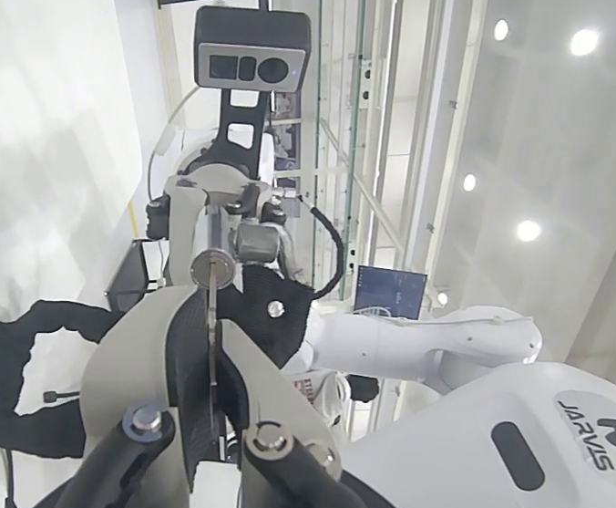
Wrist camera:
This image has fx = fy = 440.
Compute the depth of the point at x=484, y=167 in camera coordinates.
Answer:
5.36 metres
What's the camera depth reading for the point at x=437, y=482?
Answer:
0.39 metres
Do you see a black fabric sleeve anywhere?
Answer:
Yes
